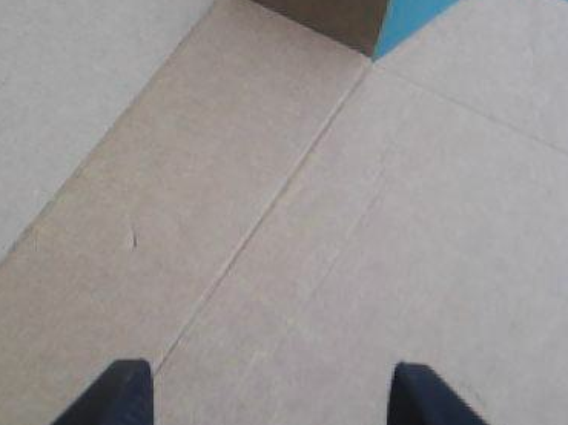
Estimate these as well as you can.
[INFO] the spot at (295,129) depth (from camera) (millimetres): 415
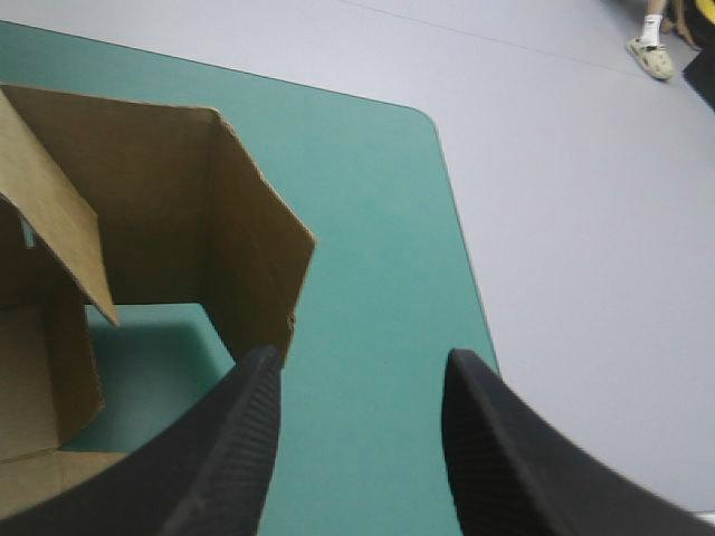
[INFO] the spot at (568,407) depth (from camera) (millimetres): 509
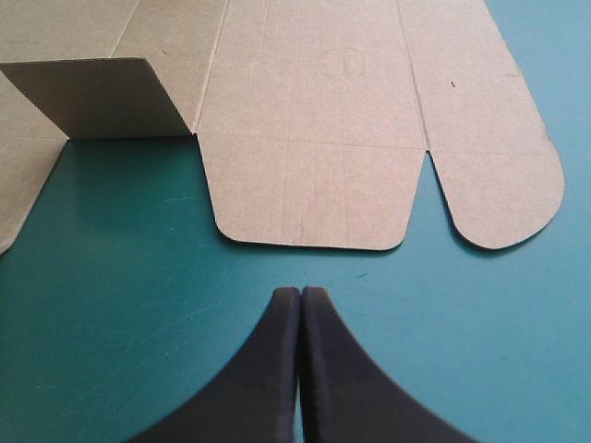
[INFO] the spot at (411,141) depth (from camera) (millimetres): 366
